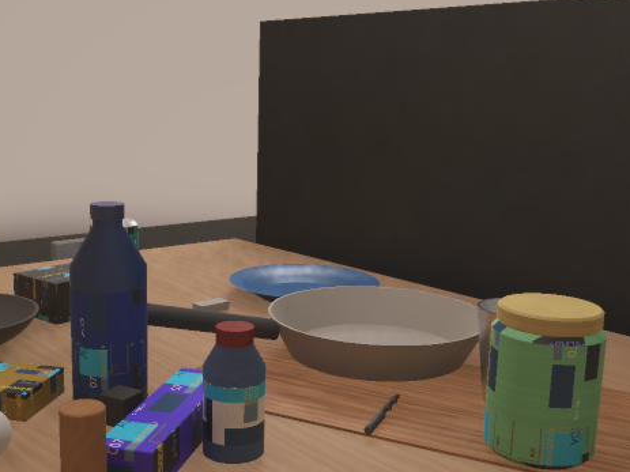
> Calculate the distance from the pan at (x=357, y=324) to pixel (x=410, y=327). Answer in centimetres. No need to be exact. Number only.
6
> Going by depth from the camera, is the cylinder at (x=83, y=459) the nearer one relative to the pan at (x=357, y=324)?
Yes.
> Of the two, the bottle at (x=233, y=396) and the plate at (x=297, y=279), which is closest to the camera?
bottle
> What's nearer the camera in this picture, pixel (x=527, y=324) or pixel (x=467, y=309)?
pixel (x=527, y=324)
